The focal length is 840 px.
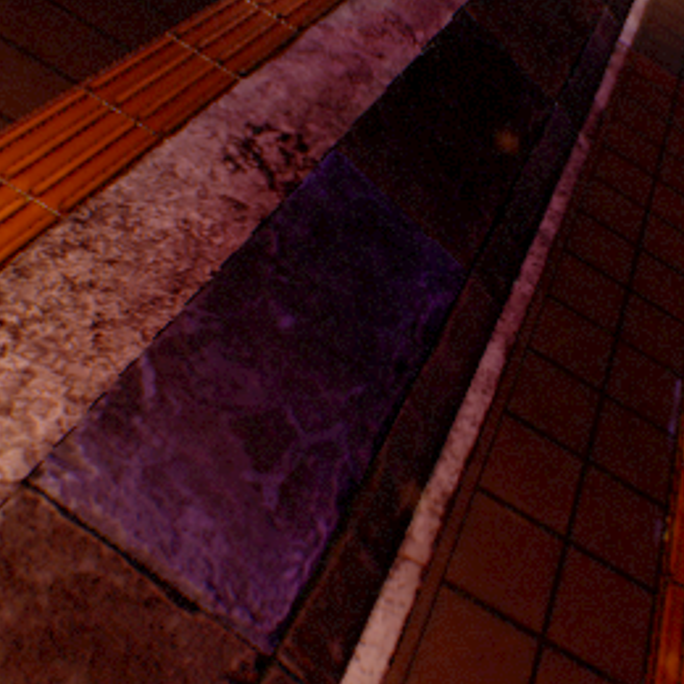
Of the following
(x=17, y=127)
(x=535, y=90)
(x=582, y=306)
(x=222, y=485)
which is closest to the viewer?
(x=222, y=485)

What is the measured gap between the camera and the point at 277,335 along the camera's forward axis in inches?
97.3

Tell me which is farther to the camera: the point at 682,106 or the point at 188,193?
the point at 682,106

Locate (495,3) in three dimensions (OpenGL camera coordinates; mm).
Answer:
(834, 1815, -4333)

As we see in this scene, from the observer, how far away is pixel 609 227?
149 inches

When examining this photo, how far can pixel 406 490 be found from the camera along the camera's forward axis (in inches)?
98.4

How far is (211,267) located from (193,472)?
0.61m

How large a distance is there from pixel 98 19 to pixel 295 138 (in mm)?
815

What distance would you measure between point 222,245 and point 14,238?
1.74 ft

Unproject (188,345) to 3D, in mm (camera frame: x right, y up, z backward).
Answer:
(-384, -3, -2290)

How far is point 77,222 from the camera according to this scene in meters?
2.38

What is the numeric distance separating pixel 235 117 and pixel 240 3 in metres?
0.82

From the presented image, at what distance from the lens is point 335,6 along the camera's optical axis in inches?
145

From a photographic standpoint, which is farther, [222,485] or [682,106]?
[682,106]

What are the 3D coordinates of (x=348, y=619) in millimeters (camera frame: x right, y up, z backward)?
(33, -699, -2204)

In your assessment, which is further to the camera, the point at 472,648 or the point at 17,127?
the point at 17,127

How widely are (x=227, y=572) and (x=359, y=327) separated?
0.90m

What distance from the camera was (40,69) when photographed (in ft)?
9.15

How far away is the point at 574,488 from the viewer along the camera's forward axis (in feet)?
8.97

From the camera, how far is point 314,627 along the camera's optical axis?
2.13 m

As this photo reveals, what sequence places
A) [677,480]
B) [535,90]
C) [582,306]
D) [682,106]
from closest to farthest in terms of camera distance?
[677,480] < [582,306] < [535,90] < [682,106]

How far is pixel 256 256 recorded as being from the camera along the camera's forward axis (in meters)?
2.56

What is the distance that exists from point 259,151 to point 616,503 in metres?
1.68
